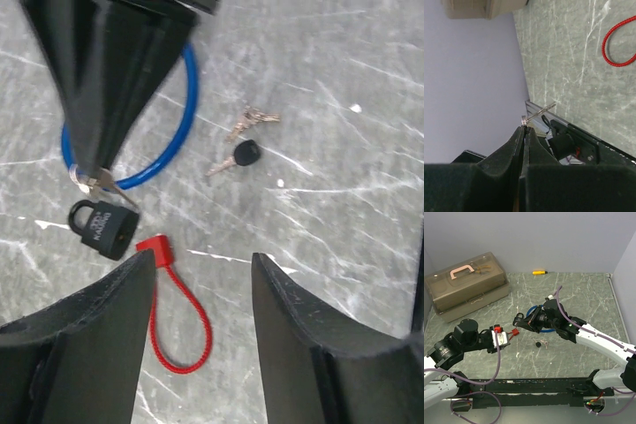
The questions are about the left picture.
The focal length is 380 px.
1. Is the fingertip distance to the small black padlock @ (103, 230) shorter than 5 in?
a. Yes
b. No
b.
